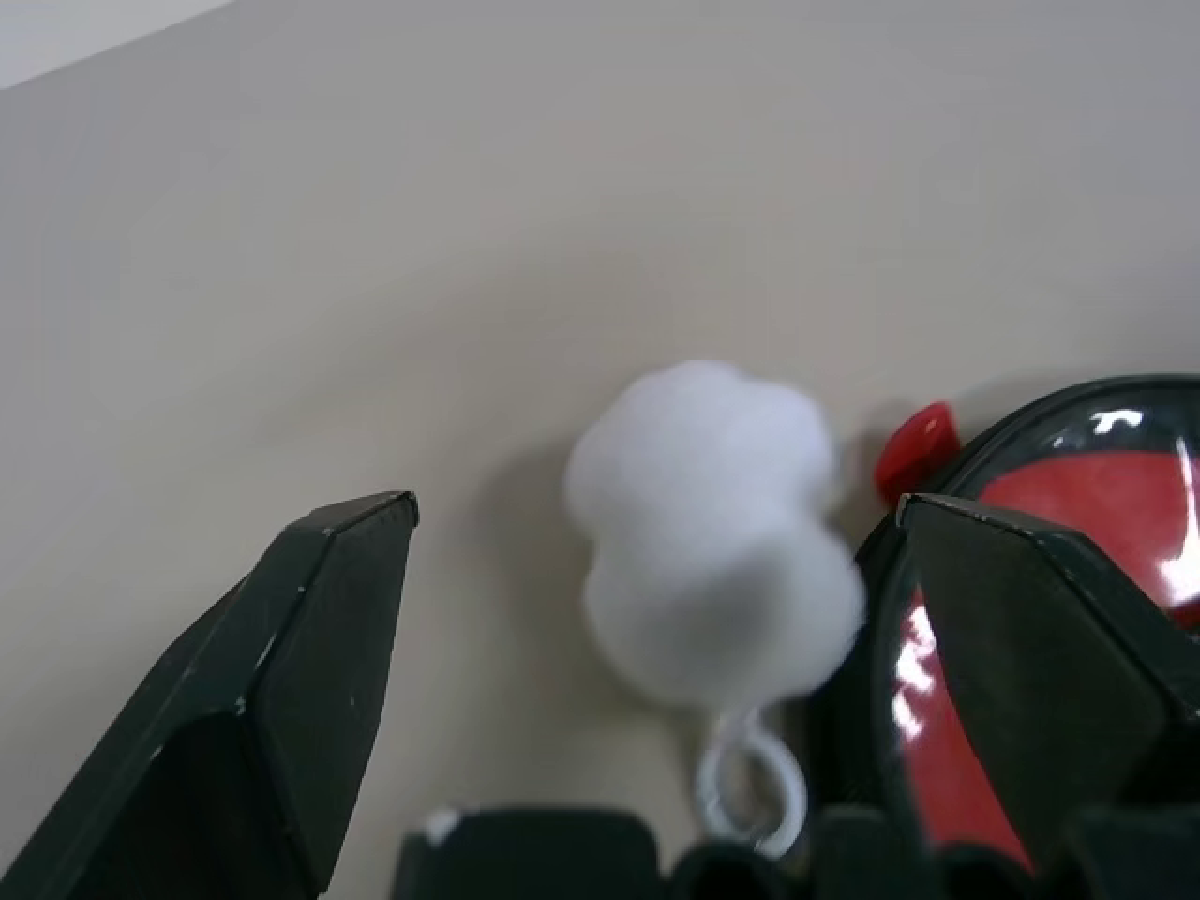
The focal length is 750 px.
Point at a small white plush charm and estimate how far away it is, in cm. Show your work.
Location: (722, 591)
Endpoints: (597, 635), (858, 583)
Size in the image = sqrt((858 - 597)^2 + (635 - 583)^2) = 266 px
Actual size: about 5.0 cm
Depth = focal length * actual size / size in the image = 750 * 5.0 / 266 = 14.1 cm
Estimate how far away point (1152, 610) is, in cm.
6.7
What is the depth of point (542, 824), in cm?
5.2
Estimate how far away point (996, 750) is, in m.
0.08
